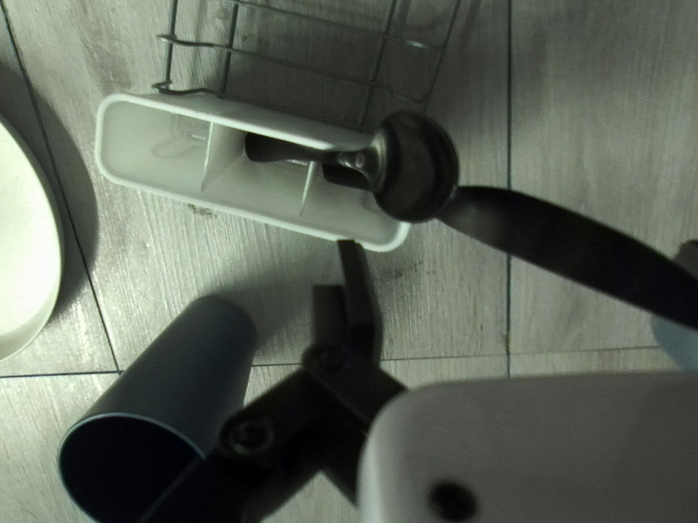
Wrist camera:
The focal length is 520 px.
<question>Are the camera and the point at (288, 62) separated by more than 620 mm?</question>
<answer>no</answer>
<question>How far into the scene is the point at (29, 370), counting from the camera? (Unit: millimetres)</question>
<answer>415 mm</answer>
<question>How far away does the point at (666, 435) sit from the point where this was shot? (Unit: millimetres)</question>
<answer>79 mm</answer>
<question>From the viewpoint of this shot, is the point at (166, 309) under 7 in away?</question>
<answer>no</answer>
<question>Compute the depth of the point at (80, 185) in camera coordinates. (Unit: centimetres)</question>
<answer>34.7 cm</answer>
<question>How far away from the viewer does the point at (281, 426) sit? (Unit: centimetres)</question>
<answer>9.9 cm</answer>
